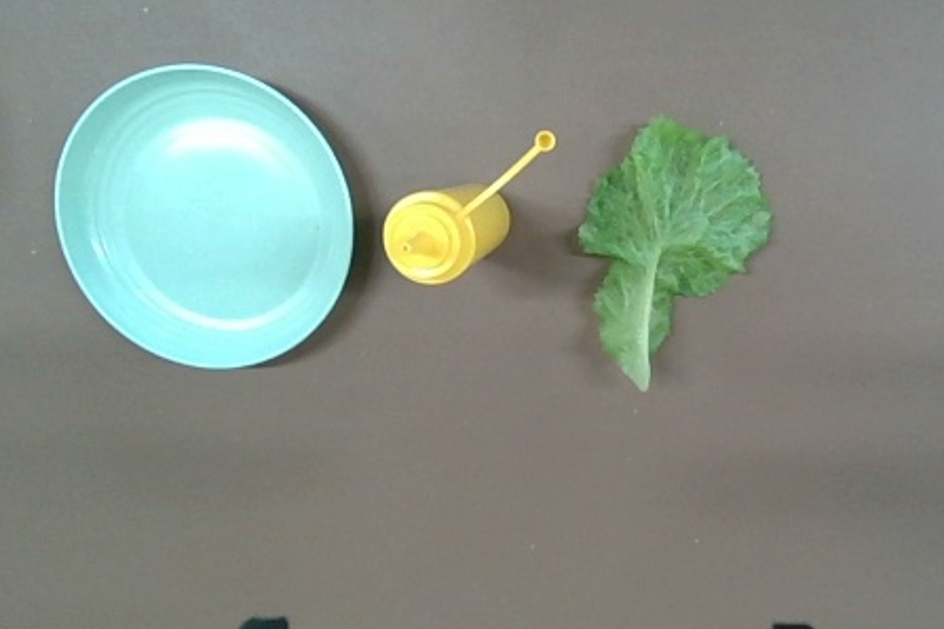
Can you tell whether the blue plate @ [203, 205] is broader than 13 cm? yes
